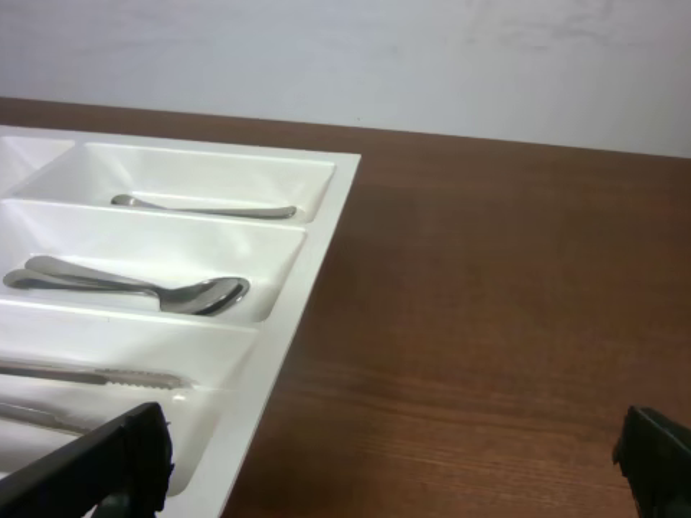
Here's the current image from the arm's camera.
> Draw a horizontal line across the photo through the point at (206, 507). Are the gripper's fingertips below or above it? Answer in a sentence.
In the photo, the gripper's fingertips are above the point at (206, 507).
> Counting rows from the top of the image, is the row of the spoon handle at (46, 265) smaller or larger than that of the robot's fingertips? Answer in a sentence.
The row number is smaller for the spoon handle at (46, 265).
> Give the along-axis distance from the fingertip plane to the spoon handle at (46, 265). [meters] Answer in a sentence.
Along where the gripper points, the separation between its tips and the spoon handle at (46, 265) is 0.250 m.
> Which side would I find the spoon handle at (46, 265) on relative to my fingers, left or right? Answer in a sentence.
Measured against the claw, the spoon handle at (46, 265) lies left.
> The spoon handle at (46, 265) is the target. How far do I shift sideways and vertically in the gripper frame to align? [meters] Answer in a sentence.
In the end effector's frame, pointing the fingers straight at the spoon handle at (46, 265) calls for a shift of 0.271 m to the left and 0.084 m down.
